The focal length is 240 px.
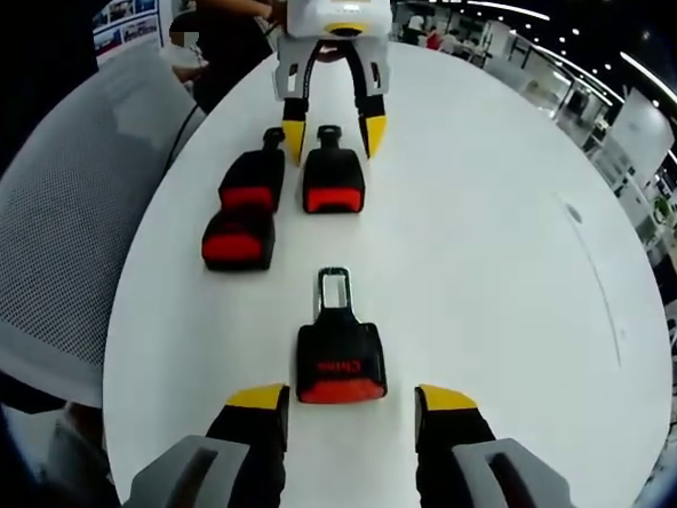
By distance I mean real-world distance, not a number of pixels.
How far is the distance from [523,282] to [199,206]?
331 millimetres

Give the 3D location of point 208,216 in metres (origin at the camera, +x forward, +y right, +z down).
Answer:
(0.206, -0.123, -0.037)

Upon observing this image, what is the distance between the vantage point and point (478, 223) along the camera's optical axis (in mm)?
222

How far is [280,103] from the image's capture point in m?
0.345

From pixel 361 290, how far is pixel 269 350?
0.258 feet

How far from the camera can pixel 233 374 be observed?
136 millimetres

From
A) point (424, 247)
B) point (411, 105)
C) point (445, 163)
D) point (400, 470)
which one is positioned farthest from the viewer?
point (411, 105)

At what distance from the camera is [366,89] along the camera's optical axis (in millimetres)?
192

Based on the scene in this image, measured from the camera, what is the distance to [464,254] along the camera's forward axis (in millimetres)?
199

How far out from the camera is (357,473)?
106mm

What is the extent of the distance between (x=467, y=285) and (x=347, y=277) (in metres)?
0.102

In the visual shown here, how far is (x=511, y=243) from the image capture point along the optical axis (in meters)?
0.213

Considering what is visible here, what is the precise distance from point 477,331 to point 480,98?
0.671 metres

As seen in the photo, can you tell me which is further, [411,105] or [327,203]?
[411,105]

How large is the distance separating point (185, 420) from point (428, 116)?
503 millimetres

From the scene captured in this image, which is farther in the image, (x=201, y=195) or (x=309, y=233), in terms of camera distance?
(x=201, y=195)

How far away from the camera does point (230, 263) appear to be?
0.166 m

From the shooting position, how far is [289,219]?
207 mm

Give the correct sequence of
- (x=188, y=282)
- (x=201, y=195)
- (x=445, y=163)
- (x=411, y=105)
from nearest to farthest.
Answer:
1. (x=188, y=282)
2. (x=201, y=195)
3. (x=445, y=163)
4. (x=411, y=105)

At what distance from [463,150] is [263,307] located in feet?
1.095

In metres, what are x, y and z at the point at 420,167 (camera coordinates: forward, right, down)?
(0.262, 0.095, -0.103)

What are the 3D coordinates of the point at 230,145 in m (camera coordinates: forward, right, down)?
(0.271, -0.139, -0.142)

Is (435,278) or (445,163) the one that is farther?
(445,163)
